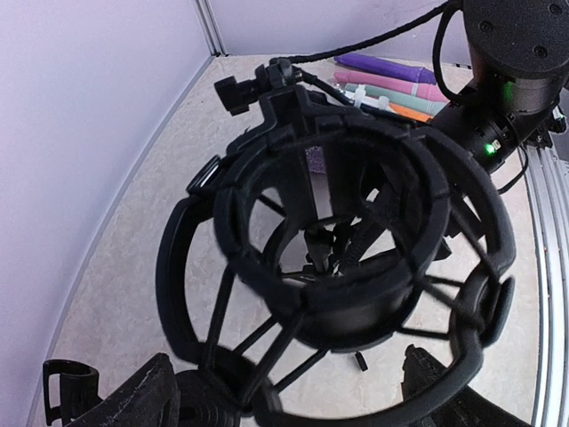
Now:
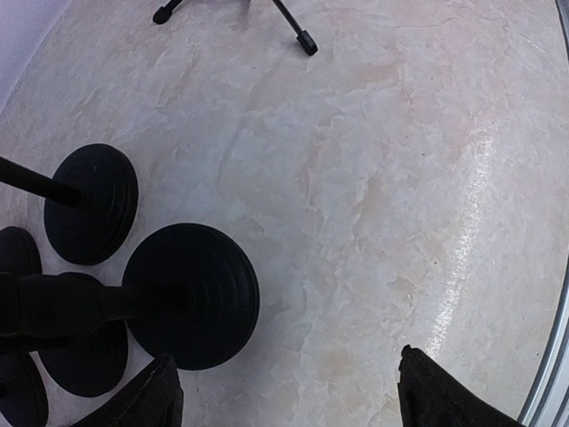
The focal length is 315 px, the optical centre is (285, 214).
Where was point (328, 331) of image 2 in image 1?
out of view
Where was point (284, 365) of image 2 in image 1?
out of view
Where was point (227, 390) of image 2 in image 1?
out of view
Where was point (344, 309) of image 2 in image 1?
out of view
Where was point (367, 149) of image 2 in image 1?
[395, 365]
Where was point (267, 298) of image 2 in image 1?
out of view
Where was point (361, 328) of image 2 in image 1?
out of view
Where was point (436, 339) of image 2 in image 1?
out of view
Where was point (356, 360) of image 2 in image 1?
out of view
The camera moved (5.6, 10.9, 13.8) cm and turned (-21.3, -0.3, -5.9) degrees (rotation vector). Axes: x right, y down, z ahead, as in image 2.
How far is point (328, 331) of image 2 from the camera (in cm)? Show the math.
Same point in image 1: out of view, so can't triangulate
Depth by eye ≈ 20.6 cm
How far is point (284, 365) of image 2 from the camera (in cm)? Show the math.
Same point in image 1: out of view, so can't triangulate
Depth by eye ≈ 20.5 cm
